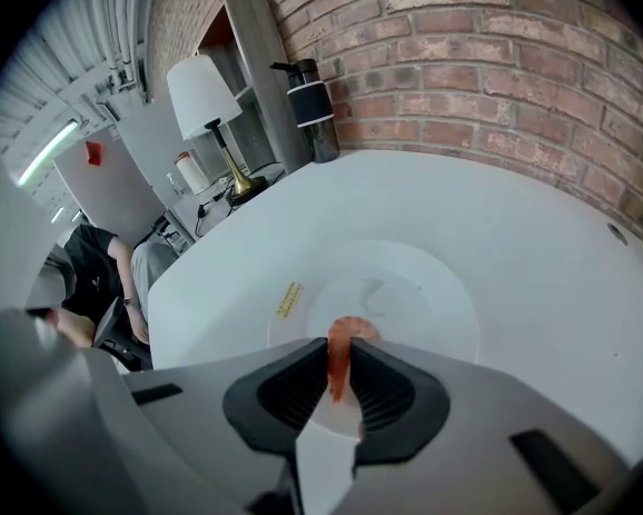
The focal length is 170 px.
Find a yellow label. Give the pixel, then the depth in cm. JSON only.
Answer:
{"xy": [287, 297], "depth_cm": 13.7}

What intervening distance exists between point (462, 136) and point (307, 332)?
42.3cm

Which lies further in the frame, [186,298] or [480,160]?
[480,160]

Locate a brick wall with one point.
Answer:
(510, 75)

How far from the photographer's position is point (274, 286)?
166 millimetres

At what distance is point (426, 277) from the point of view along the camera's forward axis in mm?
114

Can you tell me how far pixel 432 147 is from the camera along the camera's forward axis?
281 millimetres

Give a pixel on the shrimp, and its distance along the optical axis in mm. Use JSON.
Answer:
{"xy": [337, 365], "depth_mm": 103}

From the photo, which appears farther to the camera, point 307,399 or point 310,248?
point 310,248

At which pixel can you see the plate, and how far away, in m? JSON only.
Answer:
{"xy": [422, 297], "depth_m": 0.109}

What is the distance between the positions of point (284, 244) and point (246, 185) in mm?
315

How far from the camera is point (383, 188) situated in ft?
0.777

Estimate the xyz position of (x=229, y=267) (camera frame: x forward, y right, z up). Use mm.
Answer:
(211, -122, -13)

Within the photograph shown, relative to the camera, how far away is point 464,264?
0.119 m

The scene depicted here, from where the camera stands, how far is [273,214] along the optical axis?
0.902ft

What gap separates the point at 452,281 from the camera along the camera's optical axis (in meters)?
0.102

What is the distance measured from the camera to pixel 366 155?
0.362 meters

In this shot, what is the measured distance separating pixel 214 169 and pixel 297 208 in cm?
103.5

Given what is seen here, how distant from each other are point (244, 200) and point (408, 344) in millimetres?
453

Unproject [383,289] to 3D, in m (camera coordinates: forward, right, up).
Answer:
(0.124, 0.048, -0.025)

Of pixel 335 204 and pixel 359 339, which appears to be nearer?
pixel 359 339
